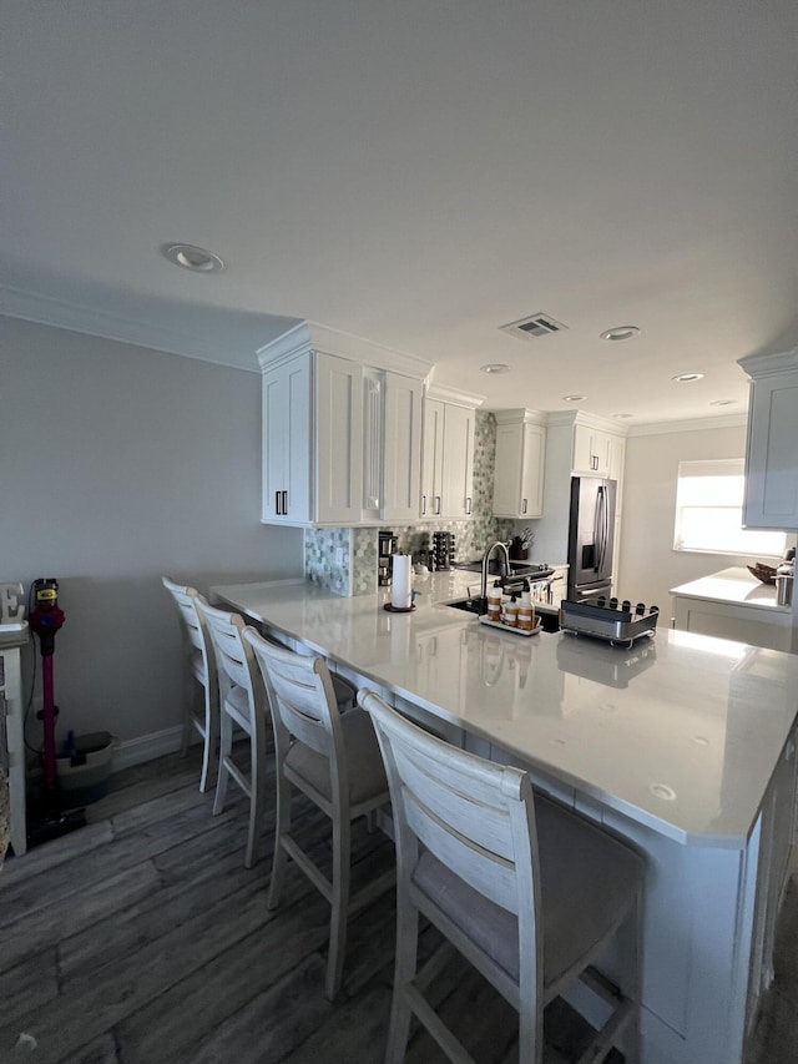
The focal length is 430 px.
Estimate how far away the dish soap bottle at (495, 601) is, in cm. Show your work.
Opposite edges: (495, 580), (494, 622)
Real span ≈ 19.8 cm
Span in pixels = √((495 - 494)² + (622 - 580)²) = 42 px
Depth = focal length × real span / span in pixels = 430 × 19.8 / 42 = 202.7 cm
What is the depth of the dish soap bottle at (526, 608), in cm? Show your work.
Opposite edges: (526, 580), (526, 631)
Real span ≈ 22.5 cm
Span in pixels = 631 - 580 = 51 px
Depth = focal length × real span / span in pixels = 430 × 22.5 / 51 = 189.7 cm
